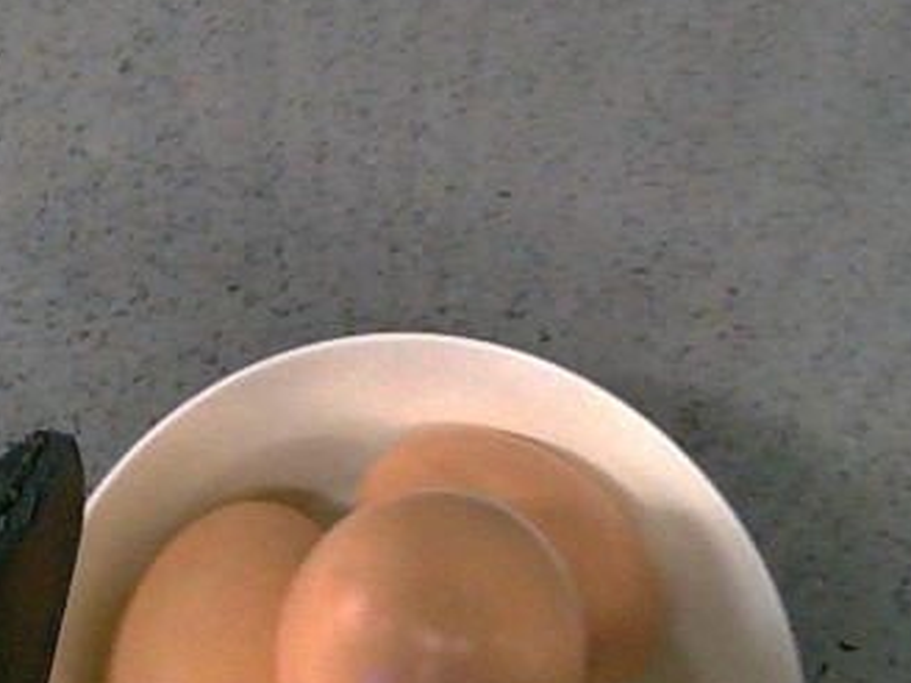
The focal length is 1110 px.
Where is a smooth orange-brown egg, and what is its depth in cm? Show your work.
Pixel: (431, 617)
Edges: (279, 653), (584, 653)
Size in pixels = 584 − 279 = 305 px
Real size ≈ 4.1 cm
Distance = focal length × real size / size in pixels = 1110 × 4.1 / 305 = 14.9 cm
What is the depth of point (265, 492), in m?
0.198
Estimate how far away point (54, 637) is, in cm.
9.5
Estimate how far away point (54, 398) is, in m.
0.239
